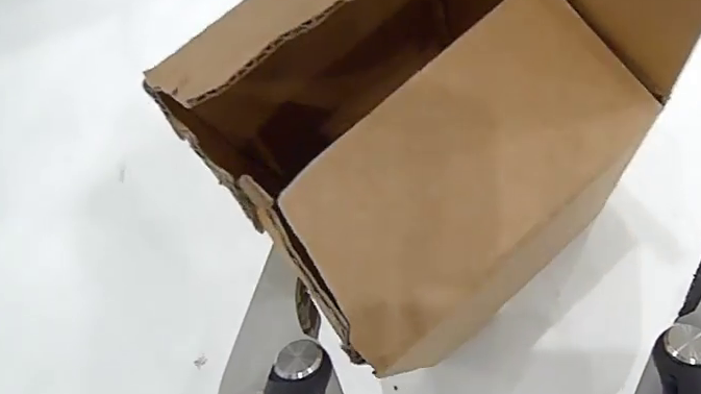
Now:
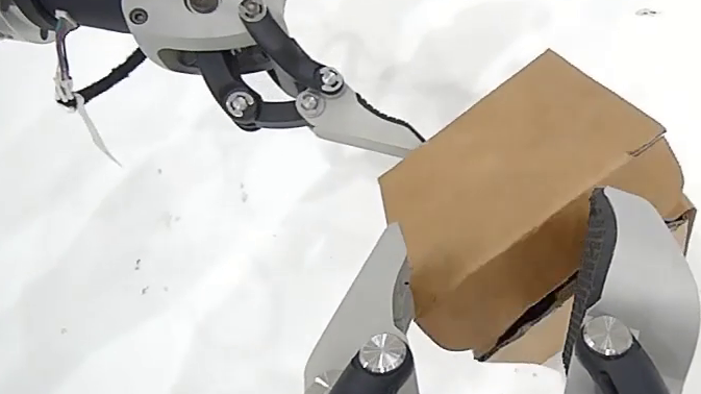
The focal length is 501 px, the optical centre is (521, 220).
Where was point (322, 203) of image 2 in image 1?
out of view
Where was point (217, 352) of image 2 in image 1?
[28, 76]
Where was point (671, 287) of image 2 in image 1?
moved
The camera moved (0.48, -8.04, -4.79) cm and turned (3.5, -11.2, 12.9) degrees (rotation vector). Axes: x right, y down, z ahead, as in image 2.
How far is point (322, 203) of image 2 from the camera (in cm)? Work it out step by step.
In image 1: out of view, so can't triangulate
Depth by eye ≈ 29.0 cm
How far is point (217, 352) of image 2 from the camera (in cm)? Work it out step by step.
In image 1: (28, 76)
Lens distortion: too large to triangulate
Depth by eye ≈ 28.3 cm
